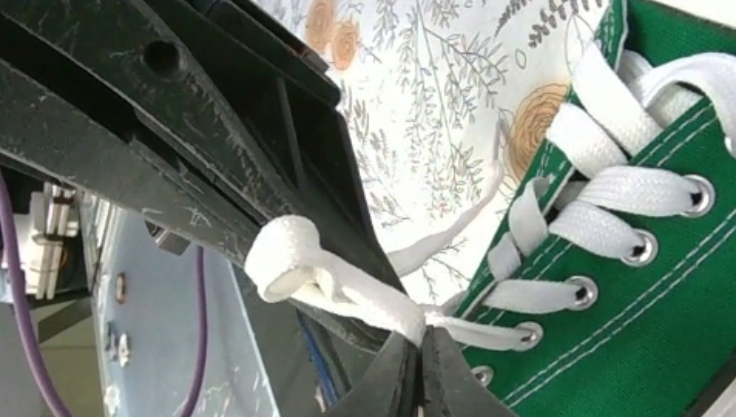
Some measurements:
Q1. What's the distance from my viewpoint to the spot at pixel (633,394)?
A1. 15.8 cm

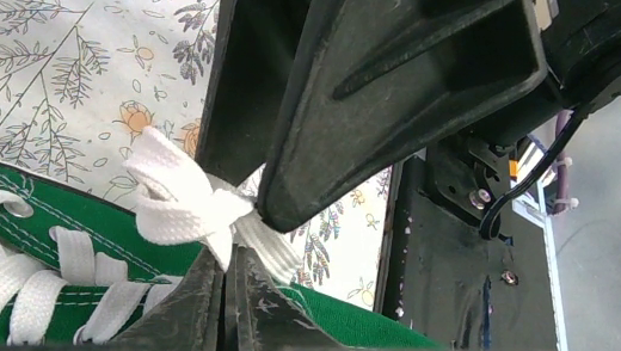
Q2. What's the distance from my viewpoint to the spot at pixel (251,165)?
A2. 16.7 cm

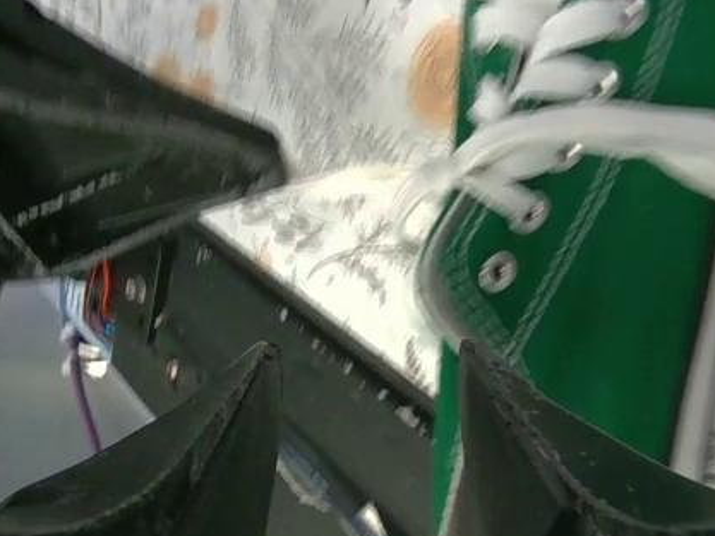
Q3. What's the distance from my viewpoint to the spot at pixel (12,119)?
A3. 20.7 cm

